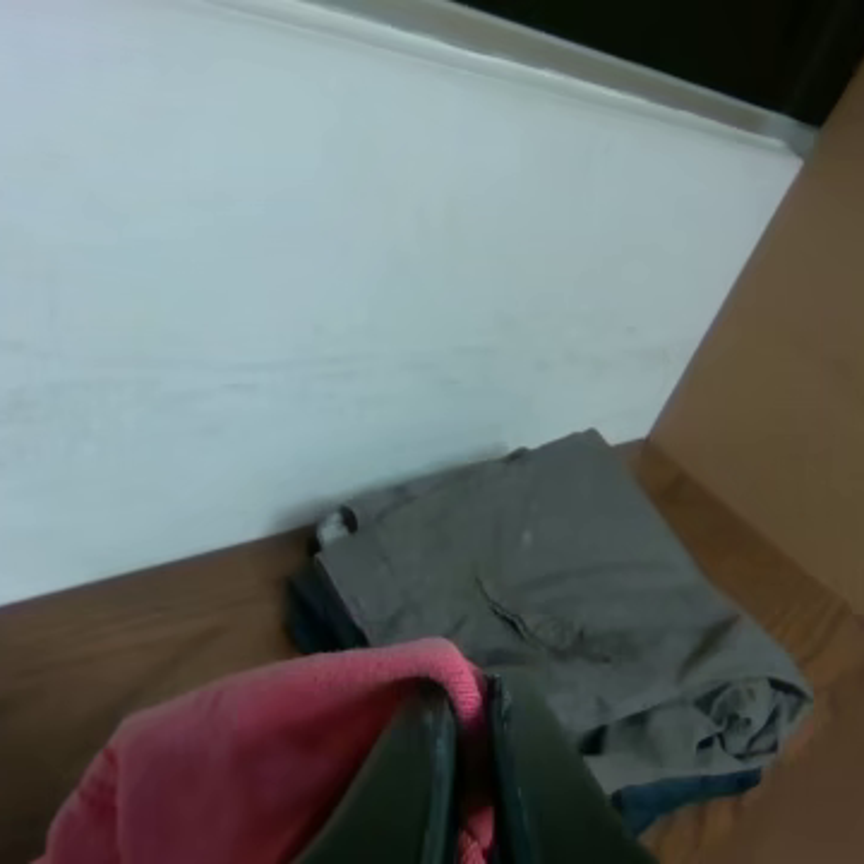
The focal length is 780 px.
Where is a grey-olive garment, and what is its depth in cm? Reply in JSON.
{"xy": [512, 555], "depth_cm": 55.3}
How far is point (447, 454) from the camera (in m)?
0.685
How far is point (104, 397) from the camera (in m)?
0.423
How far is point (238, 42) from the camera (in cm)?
35.2
